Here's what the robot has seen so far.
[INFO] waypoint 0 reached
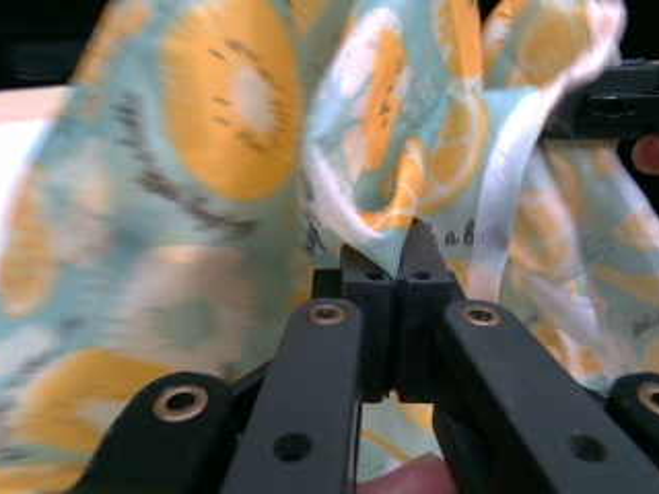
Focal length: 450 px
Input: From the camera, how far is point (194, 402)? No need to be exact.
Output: ~0.06 m
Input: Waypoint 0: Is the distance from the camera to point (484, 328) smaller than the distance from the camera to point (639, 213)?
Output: Yes
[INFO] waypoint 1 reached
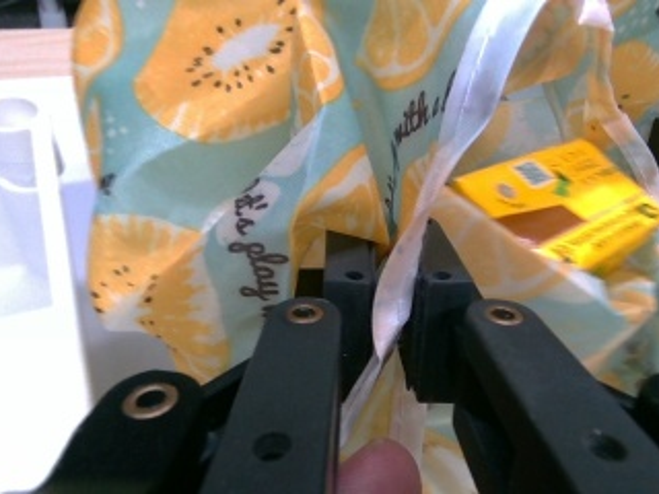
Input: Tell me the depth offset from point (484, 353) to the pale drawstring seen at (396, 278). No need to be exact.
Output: ~0.02 m
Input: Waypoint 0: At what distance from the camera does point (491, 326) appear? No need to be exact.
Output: ~0.07 m
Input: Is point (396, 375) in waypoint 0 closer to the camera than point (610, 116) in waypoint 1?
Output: Yes
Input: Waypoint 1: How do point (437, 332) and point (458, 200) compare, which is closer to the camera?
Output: Point (437, 332)
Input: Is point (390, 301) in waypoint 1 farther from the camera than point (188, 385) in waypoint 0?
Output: Yes
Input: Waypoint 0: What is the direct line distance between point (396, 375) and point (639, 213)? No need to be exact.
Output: ~0.12 m
